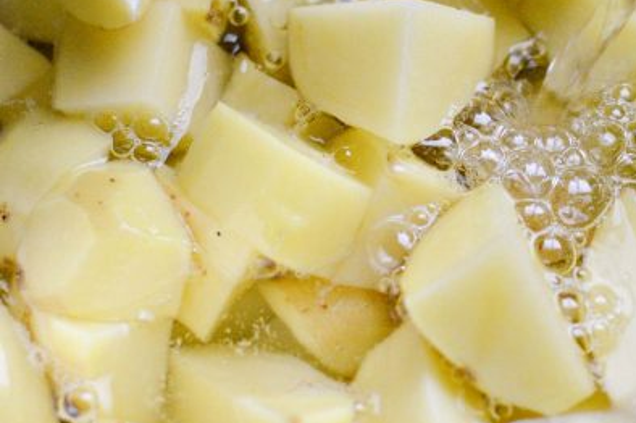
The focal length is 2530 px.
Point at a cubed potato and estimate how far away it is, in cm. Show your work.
Pixel: (493, 307)
Edge pixels: (441, 217), (556, 410)
Size in the image = sqrt((556 - 441)^2 + (410 - 217)^2) = 225 px
Actual size: about 3.9 cm
Depth = focal length * actual size / size in the image = 2530 * 3.9 / 225 = 43.9 cm
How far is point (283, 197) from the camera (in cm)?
45.5
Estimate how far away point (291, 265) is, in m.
0.46
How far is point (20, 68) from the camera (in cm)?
47.9
